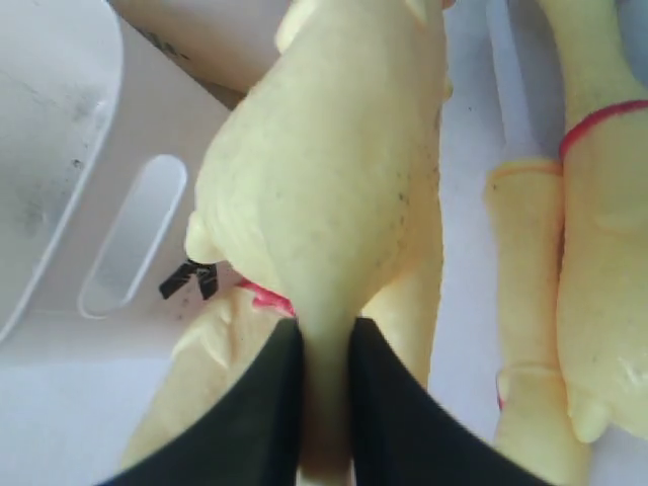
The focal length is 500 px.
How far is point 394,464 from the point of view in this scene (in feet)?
0.21

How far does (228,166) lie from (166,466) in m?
0.07

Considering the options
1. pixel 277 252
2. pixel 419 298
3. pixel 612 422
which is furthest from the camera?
pixel 612 422

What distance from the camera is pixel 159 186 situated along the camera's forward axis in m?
0.24

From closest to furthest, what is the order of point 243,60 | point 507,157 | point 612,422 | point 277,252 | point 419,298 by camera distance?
point 277,252 < point 419,298 < point 612,422 < point 507,157 < point 243,60

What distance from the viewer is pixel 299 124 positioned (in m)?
0.12

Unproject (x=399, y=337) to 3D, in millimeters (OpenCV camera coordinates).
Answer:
(21, 32, 136)

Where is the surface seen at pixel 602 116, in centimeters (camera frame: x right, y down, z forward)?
(11.1, -4.1, 20.0)

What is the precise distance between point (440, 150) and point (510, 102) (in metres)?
0.04

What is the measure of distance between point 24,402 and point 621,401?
15.90 inches

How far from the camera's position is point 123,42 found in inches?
7.90

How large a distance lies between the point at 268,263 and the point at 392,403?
4.5 cm

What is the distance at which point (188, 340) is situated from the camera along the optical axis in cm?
24.9

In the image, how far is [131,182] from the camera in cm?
21.1

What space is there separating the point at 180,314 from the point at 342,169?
0.19m

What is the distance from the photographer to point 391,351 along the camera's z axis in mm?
98

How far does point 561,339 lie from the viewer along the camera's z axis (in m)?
0.19

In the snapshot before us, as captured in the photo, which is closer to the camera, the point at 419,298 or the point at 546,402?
the point at 419,298

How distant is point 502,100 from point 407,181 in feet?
0.63

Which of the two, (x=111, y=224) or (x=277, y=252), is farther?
(x=111, y=224)

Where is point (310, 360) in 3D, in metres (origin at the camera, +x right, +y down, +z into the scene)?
(-0.002, 0.028, 0.100)

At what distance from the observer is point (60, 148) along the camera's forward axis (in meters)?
0.43

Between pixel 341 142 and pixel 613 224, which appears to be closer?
pixel 341 142
